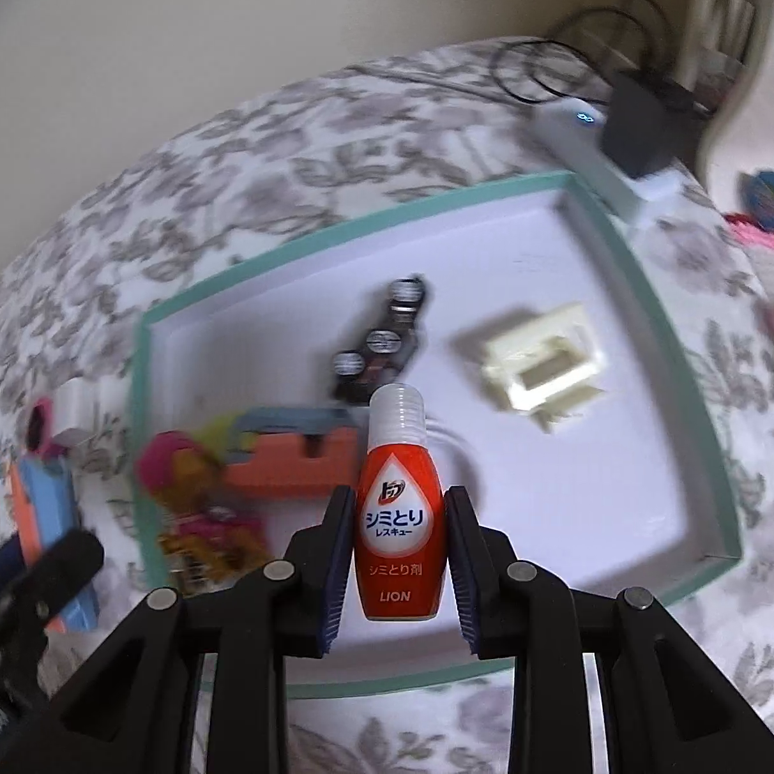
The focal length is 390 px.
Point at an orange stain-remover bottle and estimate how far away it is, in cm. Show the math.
Pixel: (400, 518)
Opposite edges: (359, 502), (442, 502)
Apparent span = 442 − 359 = 83 px
True span ≈ 2.4 cm
Distance = focal length × true span / apparent span = 390 × 2.4 / 83 = 11.3 cm
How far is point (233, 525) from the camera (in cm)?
17.3
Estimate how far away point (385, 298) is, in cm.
21.8
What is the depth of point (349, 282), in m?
0.225
